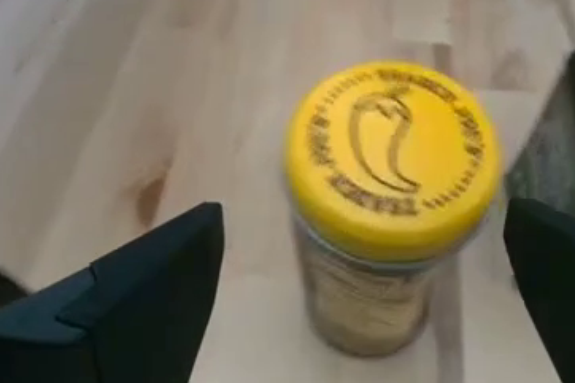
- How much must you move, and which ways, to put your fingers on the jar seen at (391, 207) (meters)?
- 0.003 metres to the right, then 0.006 metres up, then 0.003 metres back.
